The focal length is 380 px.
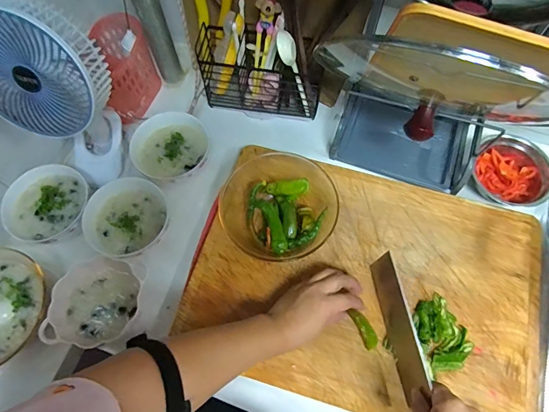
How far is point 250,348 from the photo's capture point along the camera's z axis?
1.411ft

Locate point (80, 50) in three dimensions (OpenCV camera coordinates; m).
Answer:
(-0.224, -0.180, 0.439)

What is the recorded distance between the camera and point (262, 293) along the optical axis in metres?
0.56

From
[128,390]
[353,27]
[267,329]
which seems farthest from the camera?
[353,27]

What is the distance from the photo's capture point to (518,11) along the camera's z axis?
1.581ft

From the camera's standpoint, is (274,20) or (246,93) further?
(246,93)

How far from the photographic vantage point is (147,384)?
0.34 metres

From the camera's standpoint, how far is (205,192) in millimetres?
659

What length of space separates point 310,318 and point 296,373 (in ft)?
0.31

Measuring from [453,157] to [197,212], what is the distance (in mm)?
459

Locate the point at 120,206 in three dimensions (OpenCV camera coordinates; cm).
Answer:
(-24.4, 0.1, 59.7)

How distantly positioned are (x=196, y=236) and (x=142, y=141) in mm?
185

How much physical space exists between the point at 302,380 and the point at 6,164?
570mm

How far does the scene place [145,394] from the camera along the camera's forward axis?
33.3cm

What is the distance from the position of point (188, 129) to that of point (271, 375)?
41.1 cm

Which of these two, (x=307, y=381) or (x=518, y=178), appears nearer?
(x=307, y=381)

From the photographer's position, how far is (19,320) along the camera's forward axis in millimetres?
510

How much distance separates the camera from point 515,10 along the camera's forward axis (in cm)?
48.2

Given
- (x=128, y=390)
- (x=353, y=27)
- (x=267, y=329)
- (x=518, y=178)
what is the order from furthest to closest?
(x=518, y=178), (x=353, y=27), (x=267, y=329), (x=128, y=390)

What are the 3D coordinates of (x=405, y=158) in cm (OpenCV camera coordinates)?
(23.6, -8.6, 67.4)

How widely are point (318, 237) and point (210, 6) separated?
0.41 meters

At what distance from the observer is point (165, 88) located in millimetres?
745

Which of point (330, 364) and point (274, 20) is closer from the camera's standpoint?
point (330, 364)
